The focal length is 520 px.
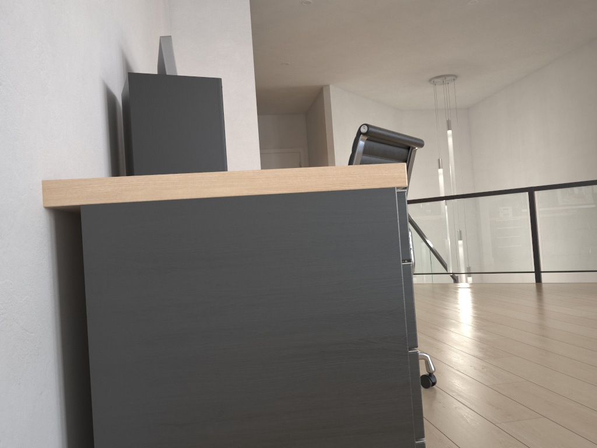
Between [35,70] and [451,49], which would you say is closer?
[35,70]

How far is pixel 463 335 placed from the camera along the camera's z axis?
9.93 ft

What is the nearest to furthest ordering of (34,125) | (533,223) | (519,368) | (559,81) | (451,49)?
(34,125)
(519,368)
(533,223)
(451,49)
(559,81)

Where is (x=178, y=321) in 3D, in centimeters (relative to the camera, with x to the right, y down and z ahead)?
(-19, 16, 83)

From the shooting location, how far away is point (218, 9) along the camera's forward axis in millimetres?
3883

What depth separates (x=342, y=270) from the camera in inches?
34.3

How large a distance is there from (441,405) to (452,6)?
163 inches

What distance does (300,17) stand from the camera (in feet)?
16.0

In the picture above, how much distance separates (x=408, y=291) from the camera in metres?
0.90

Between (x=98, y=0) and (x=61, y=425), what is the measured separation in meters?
1.03

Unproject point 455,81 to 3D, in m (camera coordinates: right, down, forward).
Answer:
(2.24, -2.02, 7.36)

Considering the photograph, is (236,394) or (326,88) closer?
(236,394)

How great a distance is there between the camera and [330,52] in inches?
230

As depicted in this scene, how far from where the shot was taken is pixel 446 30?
5429 millimetres

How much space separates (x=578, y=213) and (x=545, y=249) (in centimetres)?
48

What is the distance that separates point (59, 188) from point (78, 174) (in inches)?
9.0

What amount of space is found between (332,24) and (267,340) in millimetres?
4741

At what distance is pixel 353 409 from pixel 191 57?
3.47 metres

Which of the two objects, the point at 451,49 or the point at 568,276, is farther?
the point at 568,276

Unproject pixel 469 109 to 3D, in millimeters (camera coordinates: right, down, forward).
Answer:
(2984, -1988, 9016)

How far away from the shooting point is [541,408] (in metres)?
1.75

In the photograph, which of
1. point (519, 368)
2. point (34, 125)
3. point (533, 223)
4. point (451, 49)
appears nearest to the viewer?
point (34, 125)

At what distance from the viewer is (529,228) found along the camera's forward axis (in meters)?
7.49
